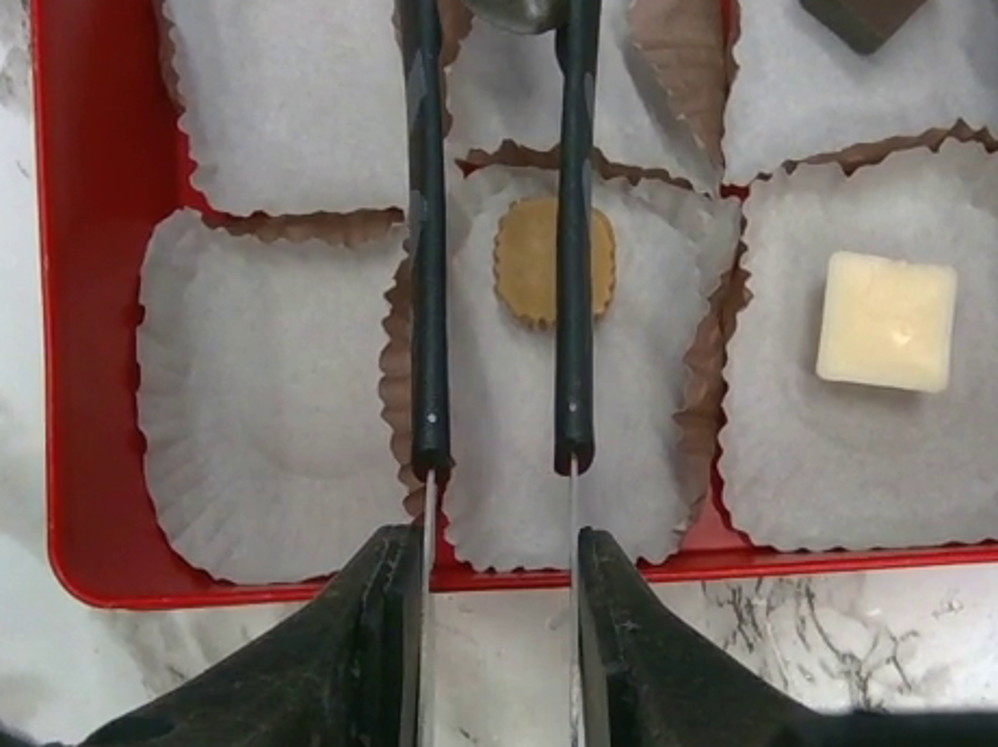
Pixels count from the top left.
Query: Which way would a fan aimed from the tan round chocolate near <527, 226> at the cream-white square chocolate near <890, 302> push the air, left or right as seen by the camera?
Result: right
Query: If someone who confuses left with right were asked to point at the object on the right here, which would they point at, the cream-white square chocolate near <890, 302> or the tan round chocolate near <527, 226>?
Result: the tan round chocolate
